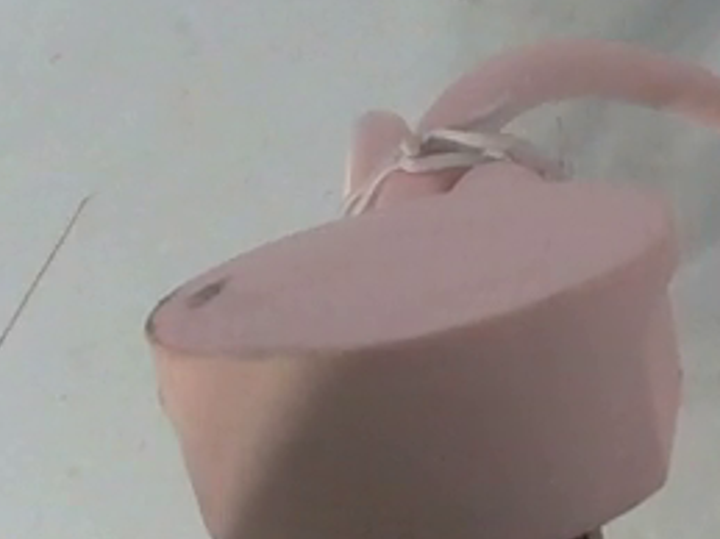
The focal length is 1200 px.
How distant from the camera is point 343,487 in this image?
9.0 cm

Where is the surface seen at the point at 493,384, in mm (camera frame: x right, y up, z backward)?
(10, -9, -88)

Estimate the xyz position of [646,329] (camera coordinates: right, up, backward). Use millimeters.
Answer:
(23, -5, -94)

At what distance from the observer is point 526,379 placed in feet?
0.290

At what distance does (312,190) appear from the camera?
0.229 metres

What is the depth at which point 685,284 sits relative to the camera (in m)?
0.217

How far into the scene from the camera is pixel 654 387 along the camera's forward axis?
96mm

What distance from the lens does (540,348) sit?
0.089 metres

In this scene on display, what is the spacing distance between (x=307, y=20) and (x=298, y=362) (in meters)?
0.145

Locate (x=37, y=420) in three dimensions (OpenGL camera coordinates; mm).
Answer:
(-67, -32, -250)

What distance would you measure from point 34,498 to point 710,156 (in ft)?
0.503

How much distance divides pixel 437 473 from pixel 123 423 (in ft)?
0.547

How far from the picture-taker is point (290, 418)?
0.090 metres

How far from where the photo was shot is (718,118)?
0.202 meters

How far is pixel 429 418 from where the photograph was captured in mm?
88
